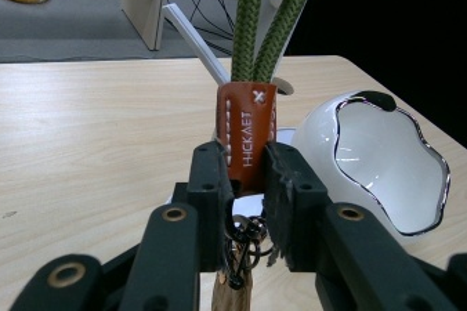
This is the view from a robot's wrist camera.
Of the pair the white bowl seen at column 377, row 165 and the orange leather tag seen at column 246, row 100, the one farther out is the white bowl.
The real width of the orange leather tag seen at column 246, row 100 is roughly 2.1 centimeters.
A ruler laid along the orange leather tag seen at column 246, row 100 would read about 4.1 centimeters.
